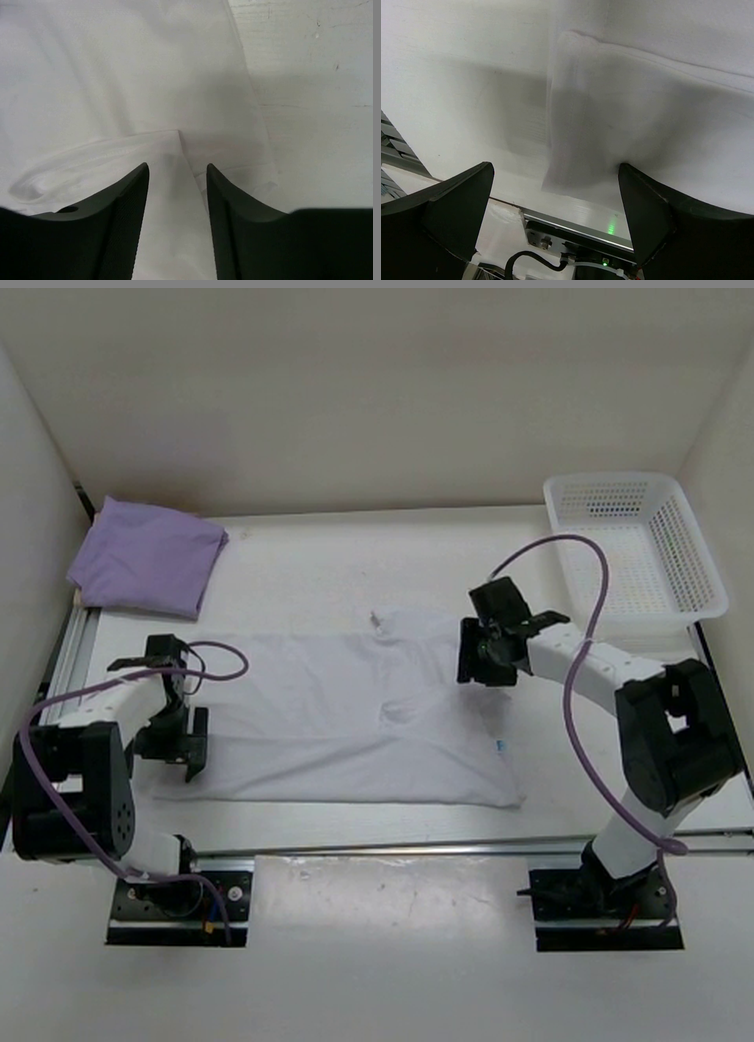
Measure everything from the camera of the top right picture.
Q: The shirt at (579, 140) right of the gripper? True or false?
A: true
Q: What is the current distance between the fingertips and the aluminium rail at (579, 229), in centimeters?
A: Something like 12.8 cm.
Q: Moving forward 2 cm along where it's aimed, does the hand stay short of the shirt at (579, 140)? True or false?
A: false
